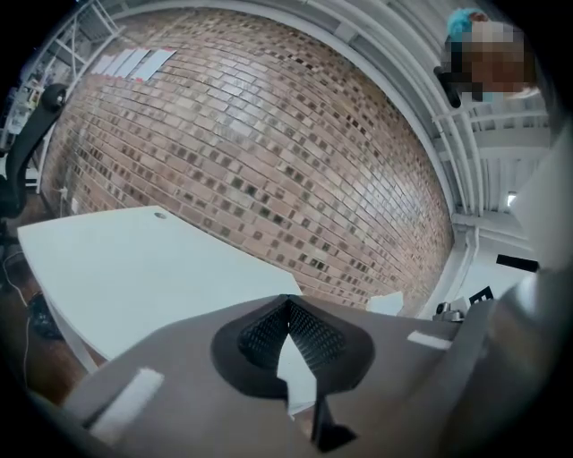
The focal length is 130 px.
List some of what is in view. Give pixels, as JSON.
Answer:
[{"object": "table", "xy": [134, 268]}]

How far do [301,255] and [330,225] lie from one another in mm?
245

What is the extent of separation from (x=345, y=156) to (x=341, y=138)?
11.8cm

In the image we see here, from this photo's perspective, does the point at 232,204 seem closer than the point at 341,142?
Yes

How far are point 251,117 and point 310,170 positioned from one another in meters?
0.412

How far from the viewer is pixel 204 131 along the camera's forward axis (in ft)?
1.693

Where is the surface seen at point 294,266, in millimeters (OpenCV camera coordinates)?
(47, 219, 762)

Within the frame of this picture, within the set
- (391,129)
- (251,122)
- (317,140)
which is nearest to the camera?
(251,122)

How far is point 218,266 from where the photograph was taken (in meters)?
0.434

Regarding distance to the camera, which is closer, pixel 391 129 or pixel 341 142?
pixel 341 142

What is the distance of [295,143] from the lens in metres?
0.634

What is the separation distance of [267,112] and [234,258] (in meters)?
0.743

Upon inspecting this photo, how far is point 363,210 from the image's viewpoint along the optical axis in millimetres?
812

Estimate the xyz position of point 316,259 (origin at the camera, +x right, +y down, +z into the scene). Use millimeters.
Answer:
(184, 191, 790)

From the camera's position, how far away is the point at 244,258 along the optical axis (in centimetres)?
62.0

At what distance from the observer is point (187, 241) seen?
43.8 cm

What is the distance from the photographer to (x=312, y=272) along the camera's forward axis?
0.802 metres

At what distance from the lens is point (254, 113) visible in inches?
21.79
